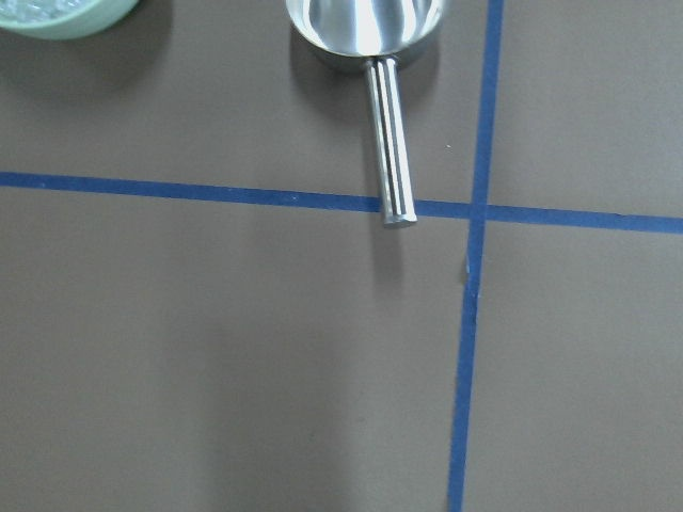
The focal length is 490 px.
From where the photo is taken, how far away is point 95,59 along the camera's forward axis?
1.090 ft

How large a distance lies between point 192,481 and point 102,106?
0.256 m

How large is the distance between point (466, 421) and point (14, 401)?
29.9 centimetres

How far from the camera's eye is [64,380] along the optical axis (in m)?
0.328

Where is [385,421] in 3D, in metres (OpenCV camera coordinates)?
(0.027, 0.107, 0.314)

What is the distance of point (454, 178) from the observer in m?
0.316

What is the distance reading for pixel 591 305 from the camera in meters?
0.309

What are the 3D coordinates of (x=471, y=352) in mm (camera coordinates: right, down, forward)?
(81, 62, 312)

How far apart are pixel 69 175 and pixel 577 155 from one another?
333mm

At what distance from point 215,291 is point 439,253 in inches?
5.81

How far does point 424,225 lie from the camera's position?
0.316 metres

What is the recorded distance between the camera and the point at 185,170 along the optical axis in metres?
0.327

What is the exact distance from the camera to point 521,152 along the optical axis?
314 millimetres

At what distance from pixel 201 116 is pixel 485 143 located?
0.611 feet

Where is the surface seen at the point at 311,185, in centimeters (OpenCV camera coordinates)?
(-2.1, -4.5, 32.1)

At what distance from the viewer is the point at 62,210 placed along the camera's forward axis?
0.331m

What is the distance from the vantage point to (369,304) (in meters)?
0.317

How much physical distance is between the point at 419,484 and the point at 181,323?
0.184 meters
